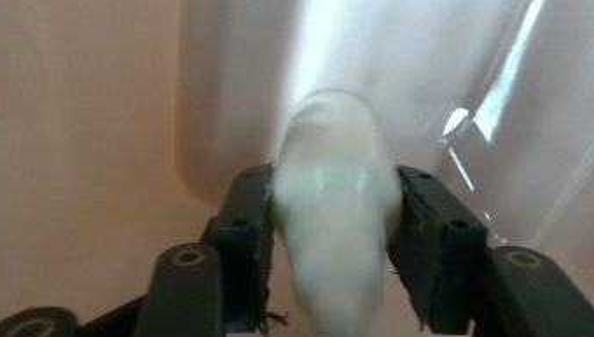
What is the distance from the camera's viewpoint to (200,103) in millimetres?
135

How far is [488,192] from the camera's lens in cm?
14.0

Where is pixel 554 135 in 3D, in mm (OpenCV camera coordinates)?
(87, -11, 128)

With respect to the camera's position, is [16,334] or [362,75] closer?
[16,334]

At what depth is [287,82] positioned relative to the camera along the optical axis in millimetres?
120

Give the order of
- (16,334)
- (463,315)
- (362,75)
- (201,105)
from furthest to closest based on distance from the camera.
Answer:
(201,105)
(362,75)
(463,315)
(16,334)

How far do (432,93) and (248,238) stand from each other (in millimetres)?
84

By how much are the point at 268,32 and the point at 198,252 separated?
0.258 ft

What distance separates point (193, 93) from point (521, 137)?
0.114m

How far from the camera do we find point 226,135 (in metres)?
0.140

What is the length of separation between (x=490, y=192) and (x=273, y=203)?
3.67 inches

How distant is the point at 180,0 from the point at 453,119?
0.097 m

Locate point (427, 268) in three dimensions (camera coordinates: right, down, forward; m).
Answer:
(0.027, 0.020, 0.077)

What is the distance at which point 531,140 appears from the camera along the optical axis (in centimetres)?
13.0

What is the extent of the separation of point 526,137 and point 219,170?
0.110 metres

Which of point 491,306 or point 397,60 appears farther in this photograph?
point 397,60

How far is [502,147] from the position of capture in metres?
0.132

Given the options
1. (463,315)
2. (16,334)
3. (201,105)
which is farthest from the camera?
(201,105)

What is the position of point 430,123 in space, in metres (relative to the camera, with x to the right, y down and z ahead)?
(0.046, -0.015, 0.131)

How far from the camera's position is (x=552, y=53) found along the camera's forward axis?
0.117 m

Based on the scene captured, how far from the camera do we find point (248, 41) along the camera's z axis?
0.408 ft

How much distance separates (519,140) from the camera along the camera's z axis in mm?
130

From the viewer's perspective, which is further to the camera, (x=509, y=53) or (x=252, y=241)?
(x=509, y=53)
